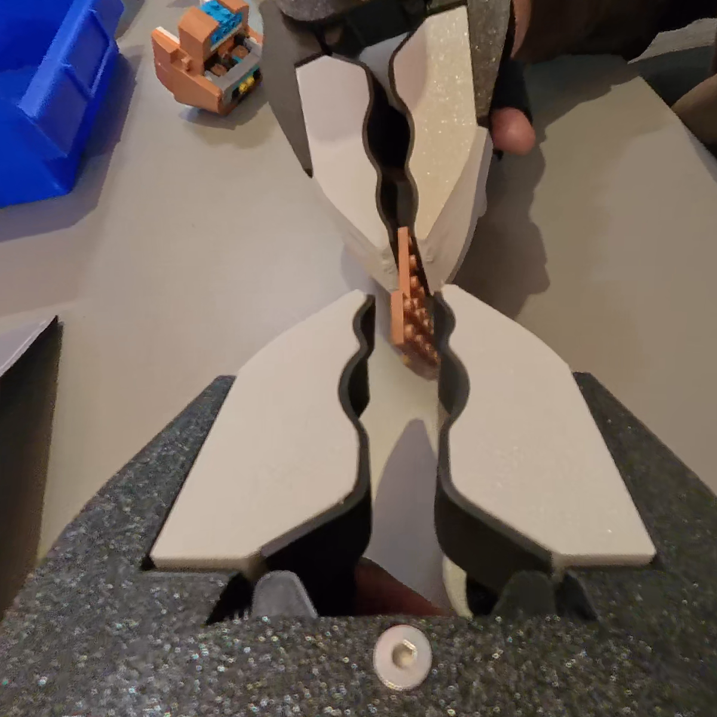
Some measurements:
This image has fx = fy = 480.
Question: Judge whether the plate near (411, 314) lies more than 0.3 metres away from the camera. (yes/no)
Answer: No.

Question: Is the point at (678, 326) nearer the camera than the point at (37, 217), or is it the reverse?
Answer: The point at (678, 326) is nearer the lens.

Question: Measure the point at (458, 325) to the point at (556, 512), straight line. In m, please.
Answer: Somewhere around 0.050 metres.

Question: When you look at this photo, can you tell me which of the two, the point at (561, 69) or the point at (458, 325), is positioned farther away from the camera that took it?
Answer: That would be the point at (561, 69).

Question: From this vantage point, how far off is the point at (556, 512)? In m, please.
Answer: Roughly 0.067 metres.

